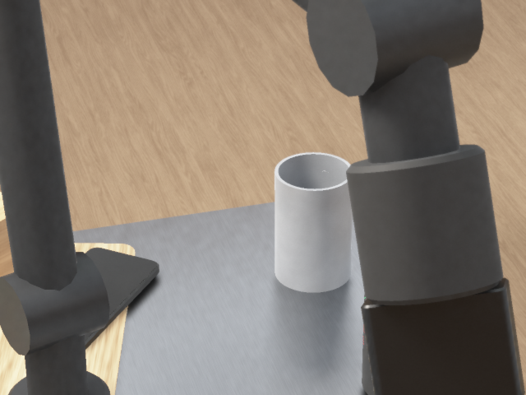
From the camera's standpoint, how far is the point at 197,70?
12.512ft

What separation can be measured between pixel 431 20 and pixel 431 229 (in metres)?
0.105

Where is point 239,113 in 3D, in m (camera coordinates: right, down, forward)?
(-0.048, -0.173, 3.639)

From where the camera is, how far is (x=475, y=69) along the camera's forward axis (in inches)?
150.00

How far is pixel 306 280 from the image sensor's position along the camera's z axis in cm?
159.1

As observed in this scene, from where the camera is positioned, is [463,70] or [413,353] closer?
[413,353]

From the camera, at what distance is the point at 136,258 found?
1.628 m

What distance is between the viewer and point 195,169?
3435 millimetres

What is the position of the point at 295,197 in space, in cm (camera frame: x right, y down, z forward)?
(2.8, 0.0, 155.3)

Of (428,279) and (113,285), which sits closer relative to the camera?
(428,279)

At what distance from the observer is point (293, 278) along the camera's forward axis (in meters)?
1.595

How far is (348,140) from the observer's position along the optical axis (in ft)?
11.594

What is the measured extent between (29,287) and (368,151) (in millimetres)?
473

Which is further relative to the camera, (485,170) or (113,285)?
(113,285)

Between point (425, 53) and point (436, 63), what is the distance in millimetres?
10

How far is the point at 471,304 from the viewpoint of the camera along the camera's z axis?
0.912m

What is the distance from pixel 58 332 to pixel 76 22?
275.5 cm

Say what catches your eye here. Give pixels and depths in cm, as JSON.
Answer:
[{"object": "mug", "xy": [312, 222], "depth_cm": 156.0}]
